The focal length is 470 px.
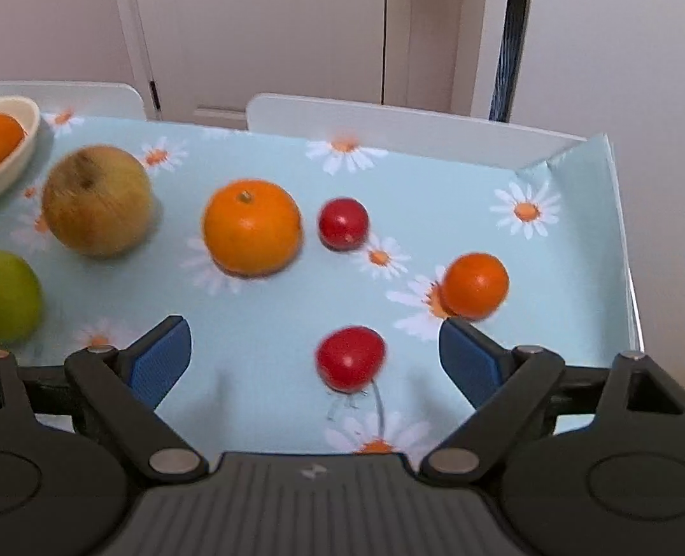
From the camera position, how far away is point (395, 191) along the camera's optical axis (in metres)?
0.33

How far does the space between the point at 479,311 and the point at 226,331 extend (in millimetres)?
136

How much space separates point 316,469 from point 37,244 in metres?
0.32

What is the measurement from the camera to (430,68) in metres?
1.15

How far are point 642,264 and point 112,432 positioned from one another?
56.6 centimetres

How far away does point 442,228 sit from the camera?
305 millimetres

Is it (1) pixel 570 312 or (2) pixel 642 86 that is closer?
(1) pixel 570 312

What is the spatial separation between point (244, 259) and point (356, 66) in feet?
3.57

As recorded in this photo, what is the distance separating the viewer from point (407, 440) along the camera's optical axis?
0.703 ft

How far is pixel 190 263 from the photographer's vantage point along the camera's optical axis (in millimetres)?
285

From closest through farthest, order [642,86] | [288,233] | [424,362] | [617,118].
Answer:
[424,362], [288,233], [642,86], [617,118]

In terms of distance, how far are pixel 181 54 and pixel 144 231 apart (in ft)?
3.98

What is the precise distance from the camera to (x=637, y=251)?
462 millimetres

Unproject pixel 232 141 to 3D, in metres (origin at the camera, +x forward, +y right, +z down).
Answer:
(0.364, -0.088, -0.109)

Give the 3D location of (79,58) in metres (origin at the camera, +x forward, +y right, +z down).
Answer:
(1.087, -0.746, -0.605)

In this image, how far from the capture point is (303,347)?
0.25 meters

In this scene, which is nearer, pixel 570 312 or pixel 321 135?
pixel 570 312

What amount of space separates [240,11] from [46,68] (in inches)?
22.01

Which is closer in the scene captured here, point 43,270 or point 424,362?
point 424,362

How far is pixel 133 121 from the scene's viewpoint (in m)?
0.39

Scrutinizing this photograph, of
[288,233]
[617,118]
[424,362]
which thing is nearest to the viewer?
[424,362]

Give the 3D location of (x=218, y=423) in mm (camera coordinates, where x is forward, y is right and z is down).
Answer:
(218, -59, 72)

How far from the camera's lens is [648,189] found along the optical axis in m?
0.40
